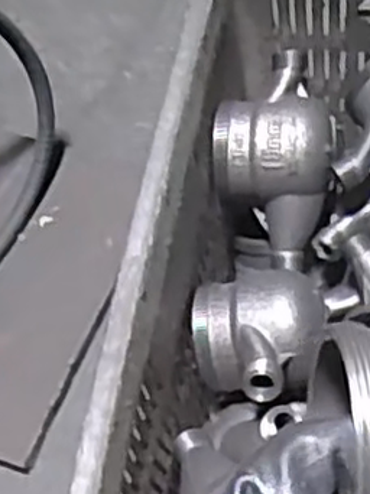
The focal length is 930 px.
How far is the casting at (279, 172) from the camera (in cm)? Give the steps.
Edges: (287, 49), (287, 269)
True size ≈ 16.3 cm
Apparent size = 269 - 49 = 220 px
Distance = focal length · true size / apparent size = 930 · 16.3 / 220 = 68.9 cm
